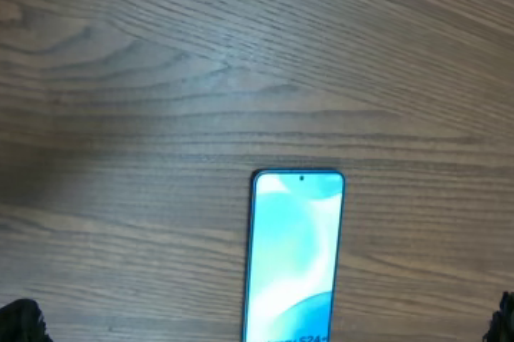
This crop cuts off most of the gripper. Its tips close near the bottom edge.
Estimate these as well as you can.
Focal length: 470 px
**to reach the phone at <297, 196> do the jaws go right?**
Yes.

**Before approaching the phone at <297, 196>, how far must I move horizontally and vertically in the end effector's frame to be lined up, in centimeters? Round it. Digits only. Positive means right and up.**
2, -11

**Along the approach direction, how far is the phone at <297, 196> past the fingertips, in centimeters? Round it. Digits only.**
24

